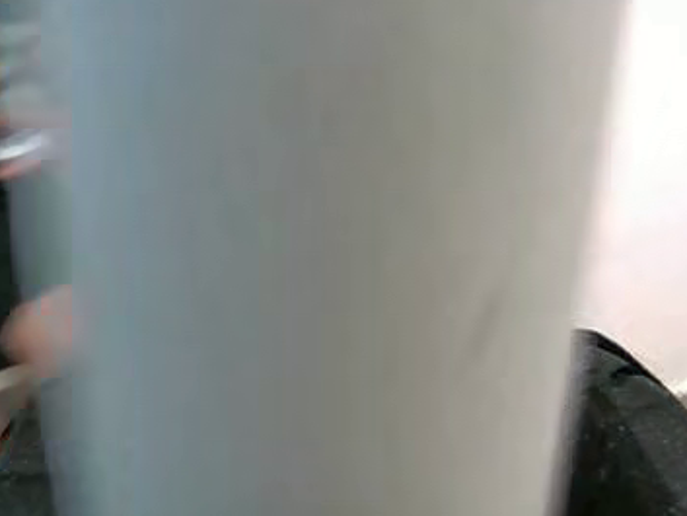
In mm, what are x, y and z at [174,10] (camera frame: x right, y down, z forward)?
(-10, -14, 45)

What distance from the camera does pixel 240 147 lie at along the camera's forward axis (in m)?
0.047

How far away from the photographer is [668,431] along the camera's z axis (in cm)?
7.4

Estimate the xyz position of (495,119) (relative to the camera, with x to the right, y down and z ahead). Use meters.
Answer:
(0.010, -0.009, 0.051)

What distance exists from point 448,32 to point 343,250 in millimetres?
15

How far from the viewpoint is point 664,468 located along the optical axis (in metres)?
0.069

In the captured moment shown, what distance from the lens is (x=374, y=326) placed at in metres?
0.052

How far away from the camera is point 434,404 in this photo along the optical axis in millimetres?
56

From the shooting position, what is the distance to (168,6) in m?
0.045

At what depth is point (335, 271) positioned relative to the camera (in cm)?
5.0

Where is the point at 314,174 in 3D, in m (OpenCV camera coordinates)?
(-0.002, -0.005, 0.048)

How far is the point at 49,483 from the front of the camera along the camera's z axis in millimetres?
62

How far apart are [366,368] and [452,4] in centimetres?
2.3

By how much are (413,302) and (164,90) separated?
0.068 ft

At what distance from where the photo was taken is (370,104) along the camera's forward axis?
0.048 metres
